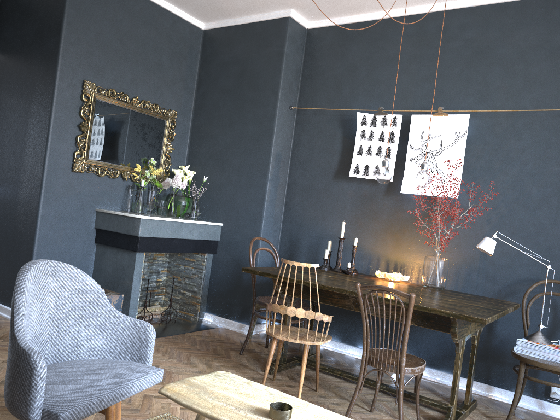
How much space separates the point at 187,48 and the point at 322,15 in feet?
4.67

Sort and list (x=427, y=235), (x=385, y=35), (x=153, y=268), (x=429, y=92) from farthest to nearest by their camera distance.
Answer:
1. (x=153, y=268)
2. (x=385, y=35)
3. (x=429, y=92)
4. (x=427, y=235)

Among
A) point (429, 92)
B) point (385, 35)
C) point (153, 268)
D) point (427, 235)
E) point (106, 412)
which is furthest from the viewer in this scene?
point (153, 268)

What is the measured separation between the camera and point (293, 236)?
4.62 meters

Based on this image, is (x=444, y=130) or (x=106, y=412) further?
(x=444, y=130)

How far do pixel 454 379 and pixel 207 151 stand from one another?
317 centimetres

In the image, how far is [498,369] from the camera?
3530 mm

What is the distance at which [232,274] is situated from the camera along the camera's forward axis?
182 inches

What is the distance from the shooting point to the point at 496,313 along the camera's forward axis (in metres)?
2.71

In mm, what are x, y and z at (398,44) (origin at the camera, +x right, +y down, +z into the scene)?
(1015, -1485, 4159)

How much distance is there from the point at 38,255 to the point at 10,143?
41.9 inches

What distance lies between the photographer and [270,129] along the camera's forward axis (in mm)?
4491

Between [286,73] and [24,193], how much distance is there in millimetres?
2509

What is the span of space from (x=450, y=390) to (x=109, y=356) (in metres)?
2.57

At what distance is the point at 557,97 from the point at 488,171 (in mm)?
682

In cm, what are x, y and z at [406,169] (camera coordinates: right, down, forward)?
(102, -39, 394)

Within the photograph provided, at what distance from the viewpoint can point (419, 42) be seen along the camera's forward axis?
4.05 metres

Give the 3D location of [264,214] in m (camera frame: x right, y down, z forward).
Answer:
(-0.14, -0.03, 4.47)

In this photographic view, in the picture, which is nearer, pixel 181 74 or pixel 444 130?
pixel 444 130

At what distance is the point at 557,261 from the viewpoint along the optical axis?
3370mm

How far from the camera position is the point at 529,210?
11.5 ft

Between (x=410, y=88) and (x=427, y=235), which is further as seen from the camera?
(x=410, y=88)

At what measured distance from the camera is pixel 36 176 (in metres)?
3.91
